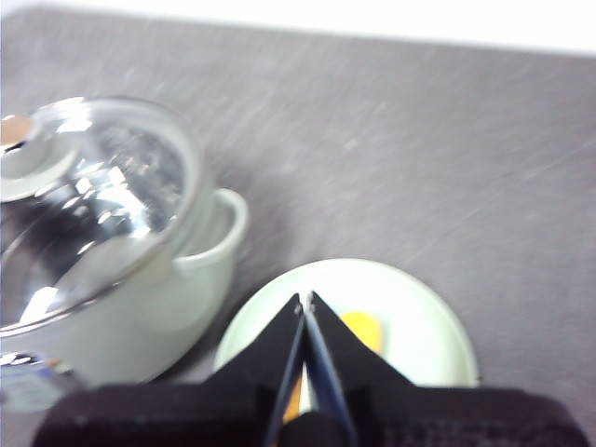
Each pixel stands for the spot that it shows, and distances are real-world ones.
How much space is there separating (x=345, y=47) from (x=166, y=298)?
0.551 metres

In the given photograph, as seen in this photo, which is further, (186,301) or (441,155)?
(441,155)

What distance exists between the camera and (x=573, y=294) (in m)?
0.375

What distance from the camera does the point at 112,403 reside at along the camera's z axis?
5.4 centimetres

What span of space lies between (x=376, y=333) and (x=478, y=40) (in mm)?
542

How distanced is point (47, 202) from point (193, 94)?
321 millimetres

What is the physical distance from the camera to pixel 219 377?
0.082 metres

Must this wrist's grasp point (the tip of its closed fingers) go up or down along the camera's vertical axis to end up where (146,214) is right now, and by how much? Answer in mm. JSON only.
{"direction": "up", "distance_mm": 34}

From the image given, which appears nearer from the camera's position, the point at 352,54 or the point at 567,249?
the point at 567,249

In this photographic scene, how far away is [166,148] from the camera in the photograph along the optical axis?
0.376m

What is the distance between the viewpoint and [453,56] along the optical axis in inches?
25.46

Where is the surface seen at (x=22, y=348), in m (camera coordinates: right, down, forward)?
(-0.169, 0.076, 0.252)

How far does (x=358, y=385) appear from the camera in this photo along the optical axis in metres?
0.078

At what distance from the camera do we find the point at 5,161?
272 millimetres

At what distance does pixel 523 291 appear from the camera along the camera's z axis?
38.2 centimetres

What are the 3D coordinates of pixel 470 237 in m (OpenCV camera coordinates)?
(0.167, 0.016, 0.426)

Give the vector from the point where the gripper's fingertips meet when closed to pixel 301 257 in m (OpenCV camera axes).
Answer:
(-0.004, 0.010, 0.297)

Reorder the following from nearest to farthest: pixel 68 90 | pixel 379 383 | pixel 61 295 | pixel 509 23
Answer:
pixel 379 383
pixel 61 295
pixel 509 23
pixel 68 90

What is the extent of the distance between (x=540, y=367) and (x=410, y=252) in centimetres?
14.6

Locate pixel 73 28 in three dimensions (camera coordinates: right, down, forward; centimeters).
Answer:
(-46.8, -39.1, 84.9)

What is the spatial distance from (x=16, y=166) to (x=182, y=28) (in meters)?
0.620

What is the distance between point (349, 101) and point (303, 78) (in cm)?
9.8

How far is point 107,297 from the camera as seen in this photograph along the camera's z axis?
0.260m

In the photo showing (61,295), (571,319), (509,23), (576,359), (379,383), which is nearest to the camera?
(379,383)

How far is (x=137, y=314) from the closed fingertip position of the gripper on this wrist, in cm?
19.1

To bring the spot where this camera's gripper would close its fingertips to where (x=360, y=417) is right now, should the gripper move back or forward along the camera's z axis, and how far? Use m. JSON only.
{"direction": "back", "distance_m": 0.070}

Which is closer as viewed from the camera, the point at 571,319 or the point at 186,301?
the point at 186,301
